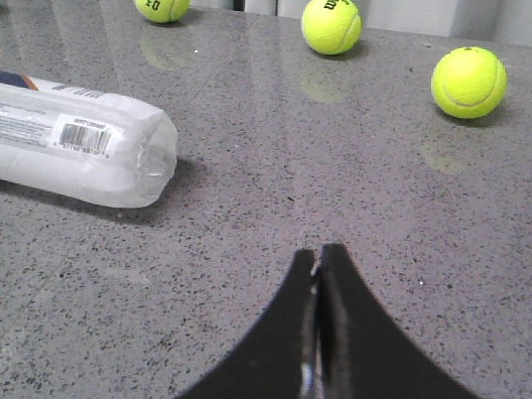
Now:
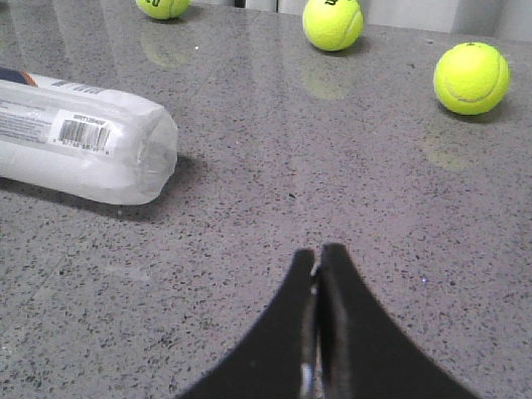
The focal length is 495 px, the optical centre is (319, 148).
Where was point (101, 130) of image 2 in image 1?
[101, 134]
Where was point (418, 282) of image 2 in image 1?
[416, 285]
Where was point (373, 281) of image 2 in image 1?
[371, 284]
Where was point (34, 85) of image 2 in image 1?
[35, 88]
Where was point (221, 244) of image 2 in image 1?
[220, 247]
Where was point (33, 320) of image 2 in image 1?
[33, 323]
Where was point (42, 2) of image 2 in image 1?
[42, 5]
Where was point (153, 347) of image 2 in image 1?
[153, 349]
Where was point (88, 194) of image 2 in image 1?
[88, 197]
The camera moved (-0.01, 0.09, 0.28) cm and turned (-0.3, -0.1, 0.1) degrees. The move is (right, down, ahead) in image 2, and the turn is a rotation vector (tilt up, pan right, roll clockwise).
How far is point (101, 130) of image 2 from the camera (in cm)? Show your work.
Match in image 1: (101, 134)
Lens distortion: small
With the camera's turn undone = (101, 134) rotated by (0.3, 0.1, -0.1) degrees = (102, 132)
Shift in y = 132 − 130 = 2 px, too small to triangulate
Depth by eye ≈ 30.4 cm
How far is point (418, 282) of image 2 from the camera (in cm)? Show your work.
Match in image 1: (416, 285)
Lens distortion: small
With the camera's turn undone = (416, 285) rotated by (0.3, 0.1, -0.1) degrees = (417, 282)
Shift in x = 417 − 418 = -1 px, too small to triangulate
Depth by eye ≈ 30.5 cm
